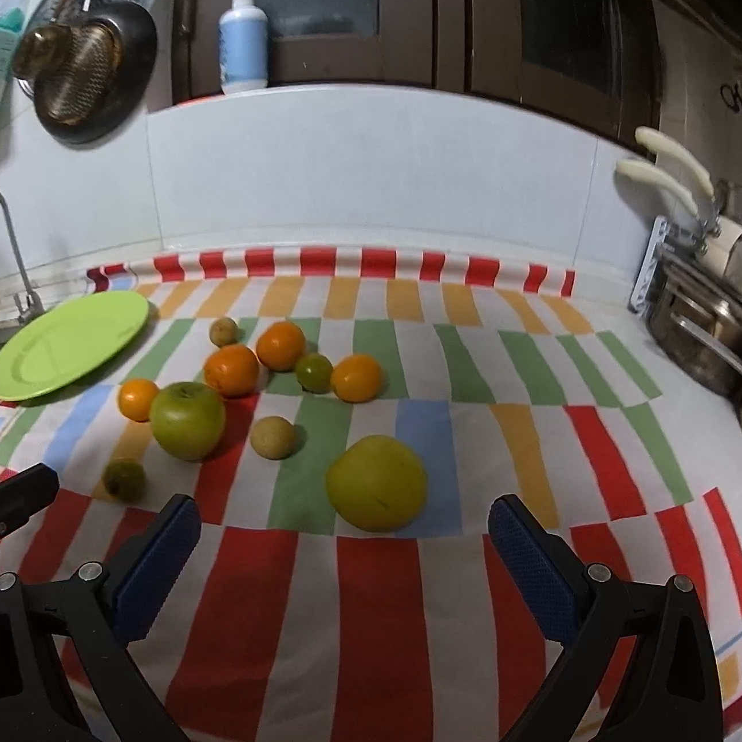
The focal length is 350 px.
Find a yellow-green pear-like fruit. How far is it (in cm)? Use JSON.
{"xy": [376, 484], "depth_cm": 15.6}
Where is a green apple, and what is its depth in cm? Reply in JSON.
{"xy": [187, 420], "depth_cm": 18.7}
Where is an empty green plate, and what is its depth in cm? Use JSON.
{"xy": [71, 344], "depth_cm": 31.1}
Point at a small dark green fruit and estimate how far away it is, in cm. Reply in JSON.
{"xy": [123, 480], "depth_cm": 17.2}
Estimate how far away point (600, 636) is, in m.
0.041
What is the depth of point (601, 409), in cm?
24.8
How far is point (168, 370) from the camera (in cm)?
28.1
